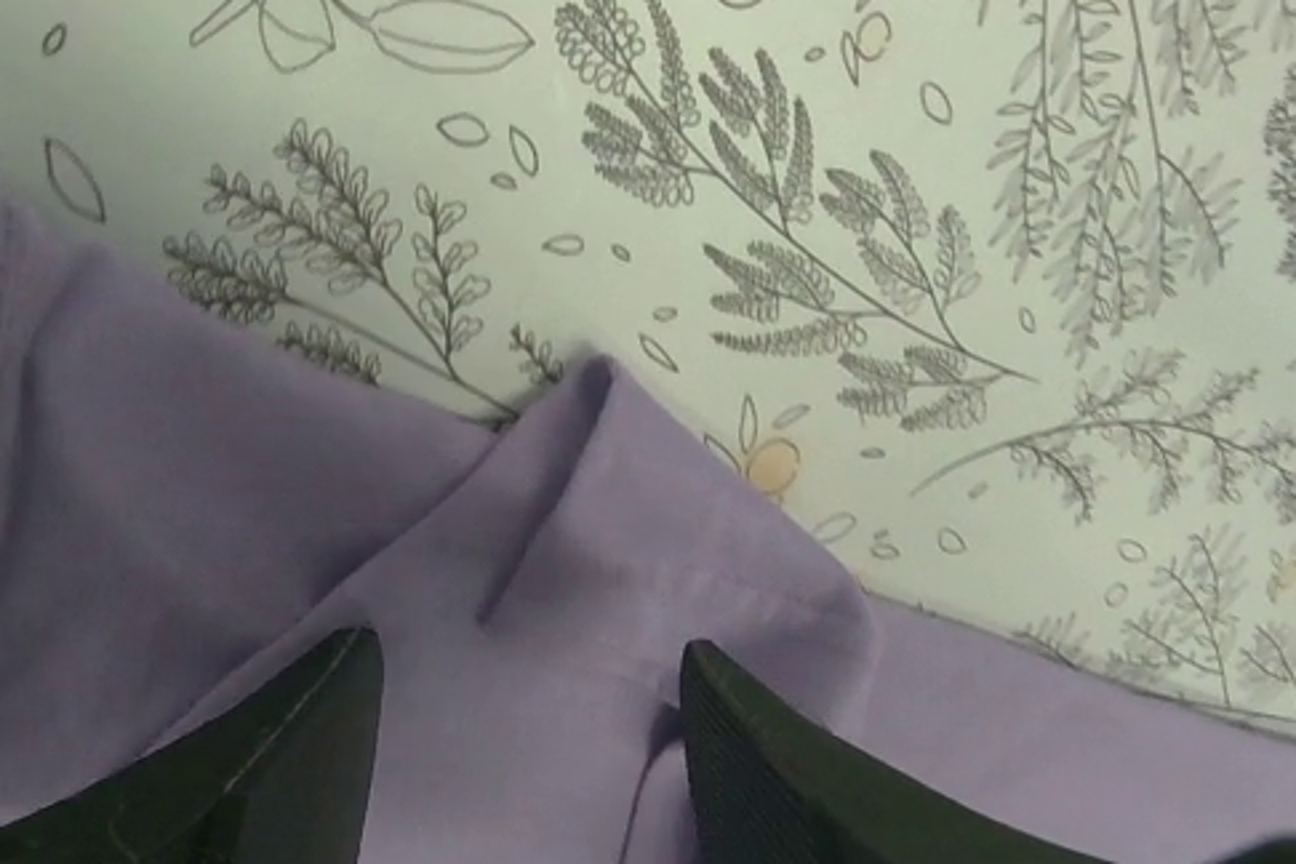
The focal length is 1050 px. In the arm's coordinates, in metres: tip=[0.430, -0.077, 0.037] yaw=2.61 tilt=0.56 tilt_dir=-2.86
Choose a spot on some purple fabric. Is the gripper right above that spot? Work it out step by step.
Purple fabric: pixel (28, 510)
Spot straight below the gripper: (489, 614)
Error right in the picture ~ -0.059 m
Error up in the picture ~ 0.029 m
Picture right, in the arm's axes = (cos(yaw), sin(yaw)) = (cos(2.61), sin(2.61)) = (-0.862, 0.507)
Picture up, in the arm's axes = (-sin(yaw), cos(yaw)) = (-0.507, -0.862)
Move = error right * picture right + error up * picture up = -0.059 * (-0.862, 0.507) + 0.029 * (-0.507, -0.862) = (0.036, -0.055) m
Goal = tip + move = (0.430, -0.077) + (0.036, -0.055) = (0.466, -0.132) m
Distance to move = sqrt(0.036**2 + (-0.055)**2) = 0.066 m
Lined up (within 0.02 m)? 0.066 >= 0.02, so no
